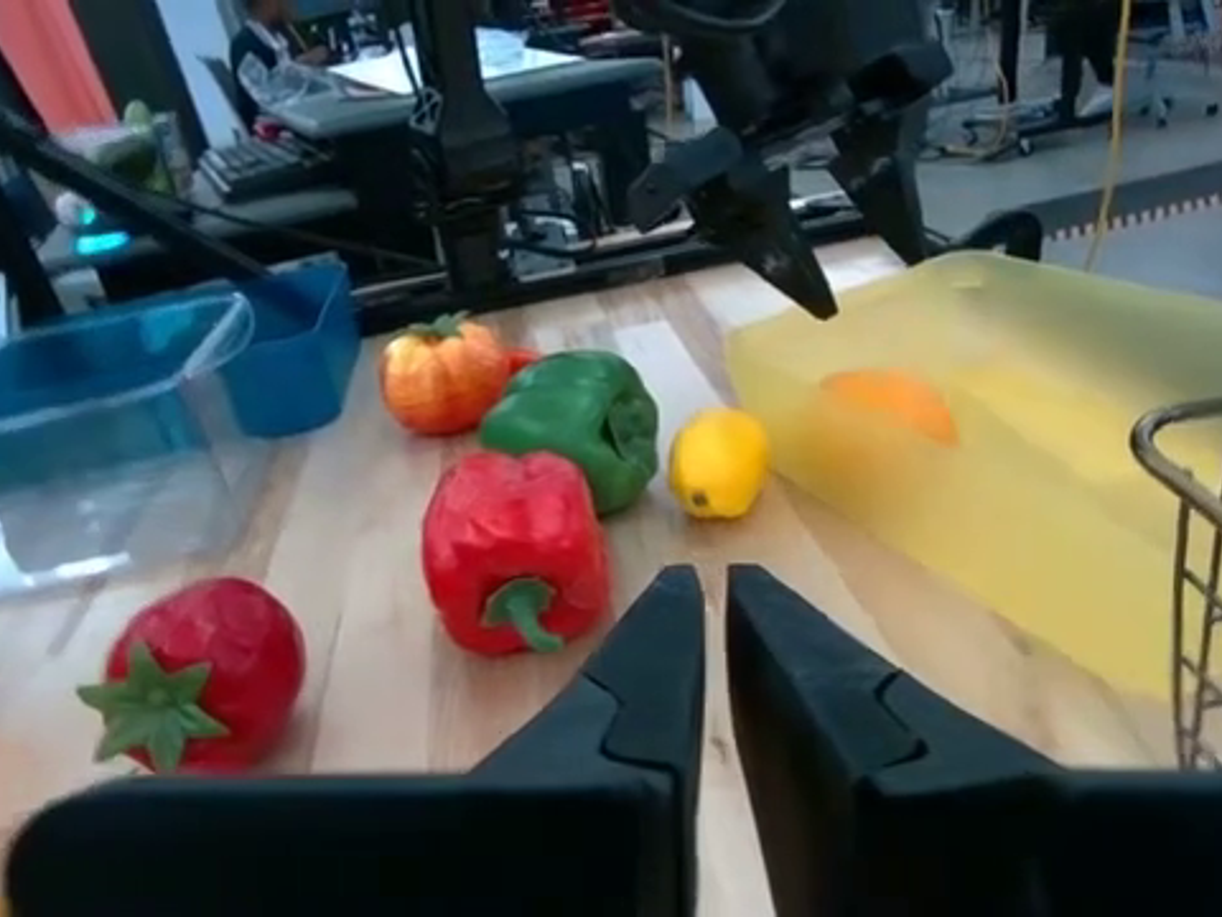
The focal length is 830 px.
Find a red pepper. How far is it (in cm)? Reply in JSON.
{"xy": [512, 543], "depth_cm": 30.2}
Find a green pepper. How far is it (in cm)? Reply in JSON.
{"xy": [576, 408], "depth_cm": 38.4}
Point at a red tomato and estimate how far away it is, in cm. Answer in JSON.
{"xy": [197, 696], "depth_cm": 27.3}
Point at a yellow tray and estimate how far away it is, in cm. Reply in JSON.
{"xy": [1050, 347], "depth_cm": 46.7}
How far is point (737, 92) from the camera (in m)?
0.370
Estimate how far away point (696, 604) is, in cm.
9.2
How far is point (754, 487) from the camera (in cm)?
38.7
